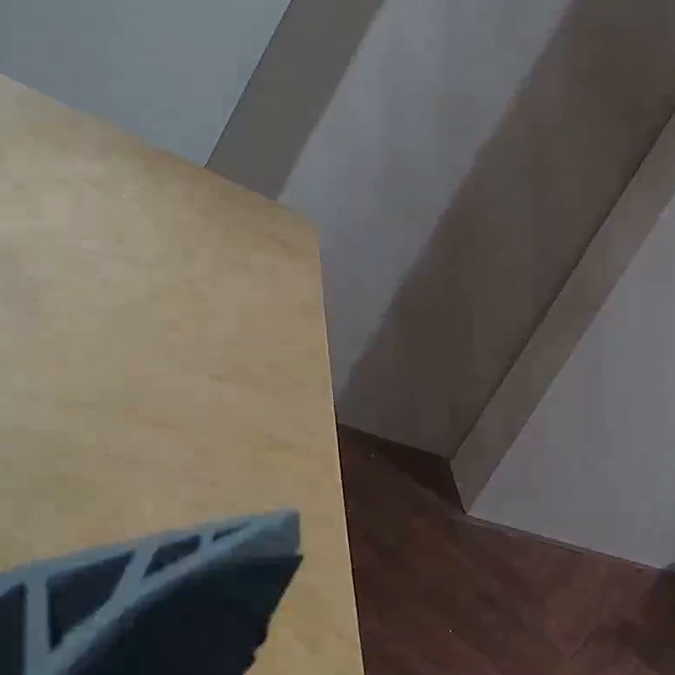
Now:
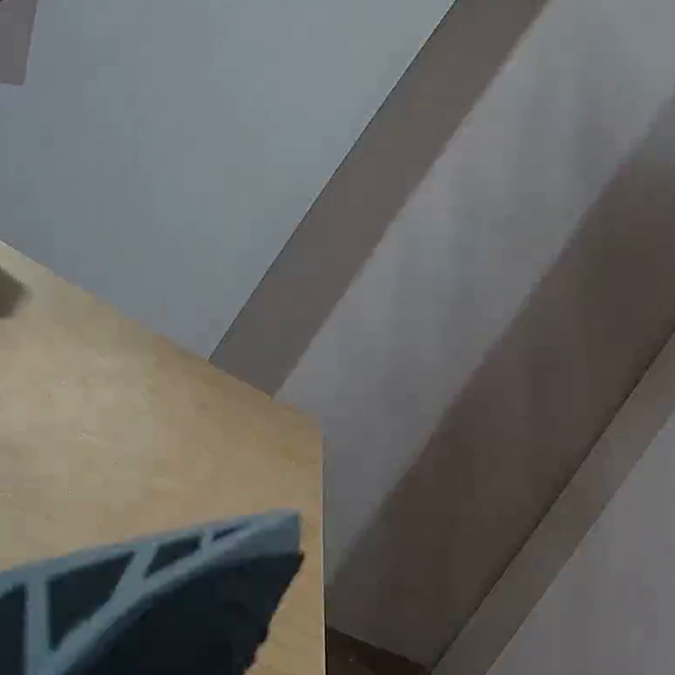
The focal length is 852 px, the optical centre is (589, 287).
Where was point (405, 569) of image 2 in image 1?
[418, 367]
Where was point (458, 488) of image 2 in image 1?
[463, 287]
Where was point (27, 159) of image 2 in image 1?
out of view
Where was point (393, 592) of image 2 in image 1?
[408, 389]
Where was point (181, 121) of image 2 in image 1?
out of view
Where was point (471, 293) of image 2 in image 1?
[460, 91]
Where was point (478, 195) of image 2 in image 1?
out of view
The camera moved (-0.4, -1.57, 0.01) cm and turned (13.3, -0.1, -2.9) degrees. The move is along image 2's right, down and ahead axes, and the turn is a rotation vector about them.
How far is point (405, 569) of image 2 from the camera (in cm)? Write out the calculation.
In image 1: (418, 367)
Lens distortion: small
Without the rotation = (418, 367) rotated by (-13.3, 0.1, 2.9) degrees = (402, 565)
Disparity in y = 565 − 569 = -4 px, too small to triangulate
Estimated depth ≈ 179.1 cm
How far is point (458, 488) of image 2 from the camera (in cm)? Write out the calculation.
In image 1: (463, 287)
Lens distortion: small
Without the rotation = (463, 287) rotated by (-13.3, 0.1, 2.9) degrees = (456, 482)
Disparity in y = 482 − 488 = -6 px, too small to triangulate
Estimated depth ≈ 178.4 cm
